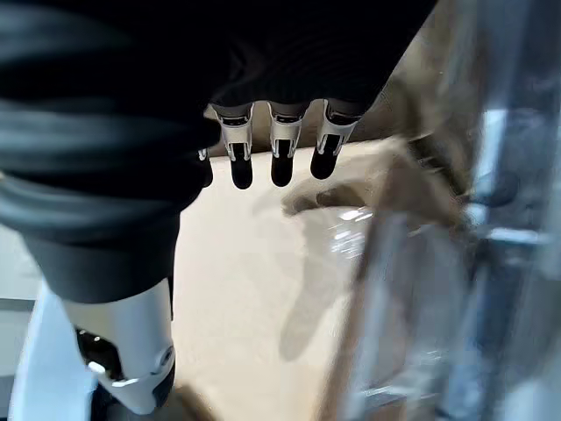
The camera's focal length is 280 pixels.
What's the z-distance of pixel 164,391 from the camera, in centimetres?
Looks like 7.6 cm.
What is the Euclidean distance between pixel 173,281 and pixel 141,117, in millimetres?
About 36 mm apart.
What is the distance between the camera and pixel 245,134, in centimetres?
About 14.8 cm.
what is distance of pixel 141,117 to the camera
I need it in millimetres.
Depth: 42 mm.
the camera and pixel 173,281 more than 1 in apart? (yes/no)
yes
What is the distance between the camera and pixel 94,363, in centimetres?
It's roughly 6.2 cm from the lens.
